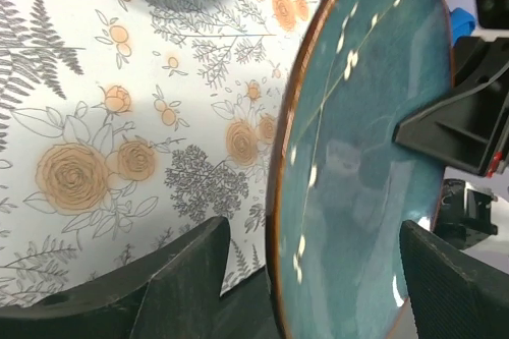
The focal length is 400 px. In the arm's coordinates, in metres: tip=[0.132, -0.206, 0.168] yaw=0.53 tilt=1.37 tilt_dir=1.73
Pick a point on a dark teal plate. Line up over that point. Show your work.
Dark teal plate: pixel (374, 61)
Where the gripper would land: (292, 229)
Error right in the picture: about 0.040 m
Error up in the picture: about 0.089 m
Picture right, in the arm's axes = (cos(yaw), sin(yaw)) = (cos(0.53), sin(0.53)) = (0.863, 0.506)
Picture up, in the arm's axes = (-sin(yaw), cos(yaw)) = (-0.506, 0.863)
Move = error right * picture right + error up * picture up = 0.040 * (0.863, 0.506) + 0.089 * (-0.506, 0.863) = (-0.011, 0.097) m
New position = tip + move = (0.132, -0.206) + (-0.011, 0.097) = (0.121, -0.109) m
Distance to move = sqrt((-0.011)^2 + 0.097^2) = 0.098 m
Already lined up (within 0.02 m)? 0.098 >= 0.02, so no
